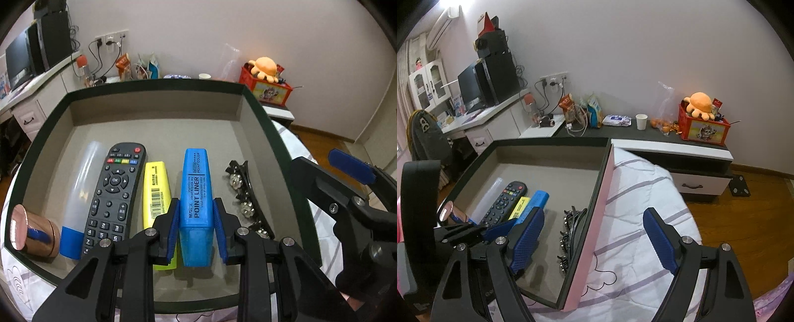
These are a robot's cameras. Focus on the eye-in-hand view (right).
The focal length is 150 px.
Operator: Which is nearest the camera out of the low dark cabinet located at x=670, y=138 and the striped white cloth located at x=639, y=198?
Robot: Measured from the camera, the closer of the low dark cabinet located at x=670, y=138 and the striped white cloth located at x=639, y=198 is the striped white cloth.
Operator: What's the camera depth reading for the point at x=659, y=198?
Robot: The point at x=659, y=198 has a depth from the camera of 206 millimetres.
Operator: Between the low dark cabinet located at x=670, y=138 and the striped white cloth located at x=639, y=198, what's the distance?
Robot: In the real scene, the low dark cabinet located at x=670, y=138 and the striped white cloth located at x=639, y=198 are separated by 769 millimetres, point to point.
Operator: Range to the point at x=474, y=166?
Robot: The z-distance from the camera to the point at x=474, y=166 is 259 millimetres.
Operator: Does the camera see the point at x=514, y=56 at a greater distance than the point at x=622, y=263?
Robot: yes
Operator: What's the camera's distance to the point at x=616, y=58?
Robot: The camera's distance to the point at x=616, y=58 comes out to 777 millimetres.
Operator: need distance the point at x=606, y=256 to the point at x=622, y=201
Robot: The straight-line distance between the point at x=606, y=256 and the point at x=622, y=201 is 81 millimetres.
Operator: At what distance from the camera does the point at x=606, y=256 appear?
Robot: The point at x=606, y=256 is at a depth of 160 millimetres.
